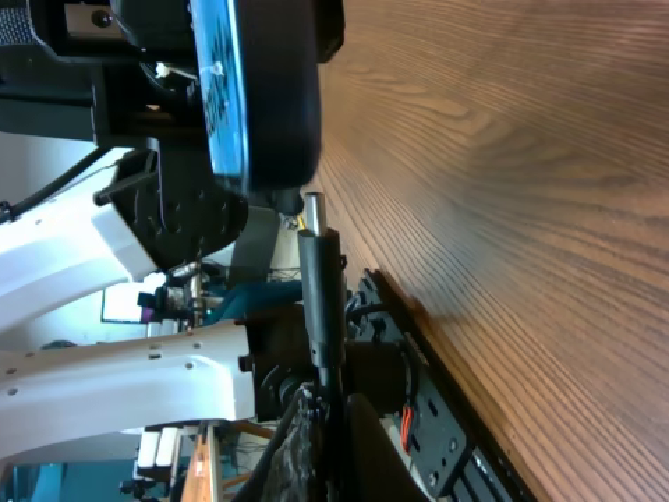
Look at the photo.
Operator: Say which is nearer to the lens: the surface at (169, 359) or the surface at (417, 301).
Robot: The surface at (169, 359)
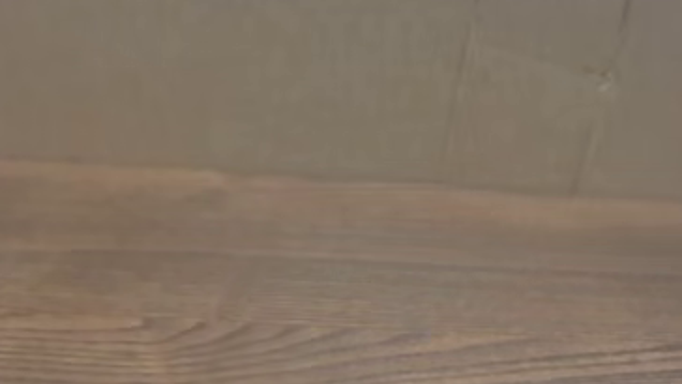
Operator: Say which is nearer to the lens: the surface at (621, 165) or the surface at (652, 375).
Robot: The surface at (652, 375)
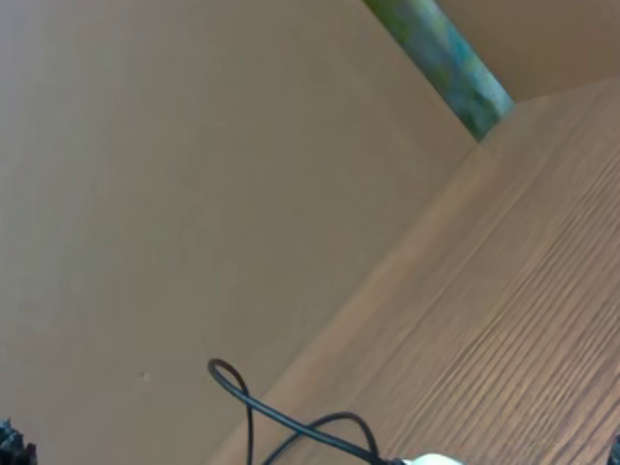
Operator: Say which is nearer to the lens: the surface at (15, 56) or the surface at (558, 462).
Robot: The surface at (558, 462)
